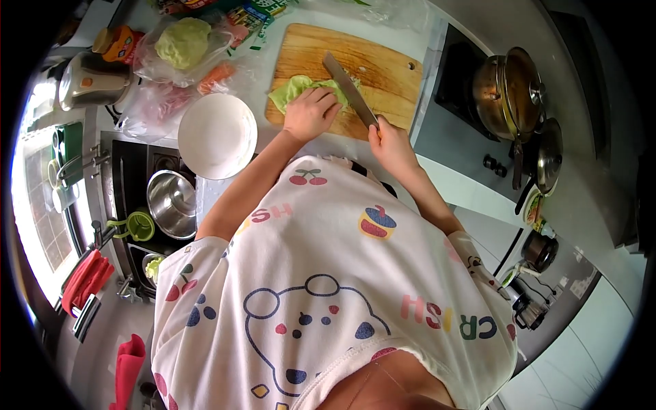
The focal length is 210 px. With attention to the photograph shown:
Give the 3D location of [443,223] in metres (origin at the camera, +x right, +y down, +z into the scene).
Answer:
(0.198, 0.035, 0.342)

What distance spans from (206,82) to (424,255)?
0.495 meters

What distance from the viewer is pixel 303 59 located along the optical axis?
378 millimetres

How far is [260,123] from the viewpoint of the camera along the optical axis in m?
0.434

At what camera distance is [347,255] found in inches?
8.54

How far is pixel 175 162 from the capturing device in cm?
61.2

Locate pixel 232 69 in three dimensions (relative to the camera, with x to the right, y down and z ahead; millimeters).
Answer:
(-210, -281, 334)

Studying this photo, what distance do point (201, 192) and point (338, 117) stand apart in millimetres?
398

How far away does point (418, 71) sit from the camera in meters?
0.430

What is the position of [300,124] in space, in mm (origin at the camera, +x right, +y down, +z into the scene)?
(-63, -156, 386)

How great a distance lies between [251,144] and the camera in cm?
42.4

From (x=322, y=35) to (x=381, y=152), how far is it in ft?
1.013

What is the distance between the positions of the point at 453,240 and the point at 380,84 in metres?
0.382

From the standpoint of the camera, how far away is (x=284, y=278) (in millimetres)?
175

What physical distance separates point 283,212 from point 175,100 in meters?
0.404

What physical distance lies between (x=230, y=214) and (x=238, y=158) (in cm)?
19.1

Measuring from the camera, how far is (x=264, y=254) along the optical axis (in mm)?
188

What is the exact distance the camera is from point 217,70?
1.079ft
